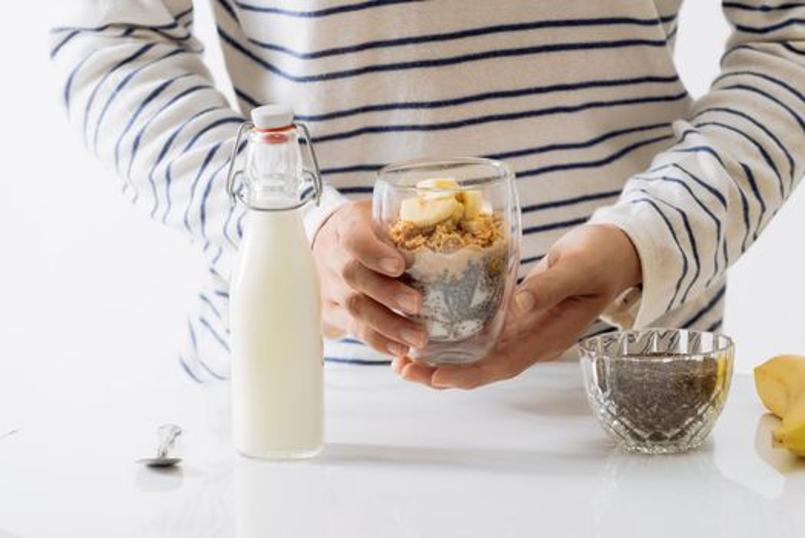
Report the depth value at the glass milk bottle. about 1.34 m
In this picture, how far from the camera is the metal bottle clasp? about 1.38 m
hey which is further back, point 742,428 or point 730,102 point 730,102
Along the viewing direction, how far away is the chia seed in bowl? about 1.35 m
